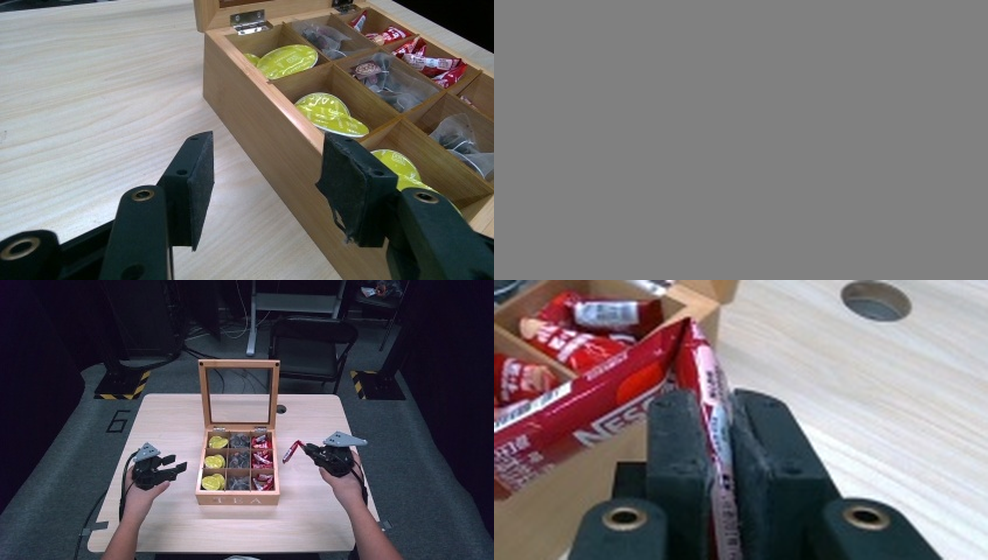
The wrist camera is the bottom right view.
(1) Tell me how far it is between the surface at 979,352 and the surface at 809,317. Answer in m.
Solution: 0.112 m.
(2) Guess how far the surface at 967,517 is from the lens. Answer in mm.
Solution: 287 mm.
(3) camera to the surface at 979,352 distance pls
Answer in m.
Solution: 0.377 m.
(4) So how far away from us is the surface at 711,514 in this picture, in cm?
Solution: 8.2 cm.
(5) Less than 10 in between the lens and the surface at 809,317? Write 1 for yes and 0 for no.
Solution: 0
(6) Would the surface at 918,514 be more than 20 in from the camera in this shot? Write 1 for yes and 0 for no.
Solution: 0
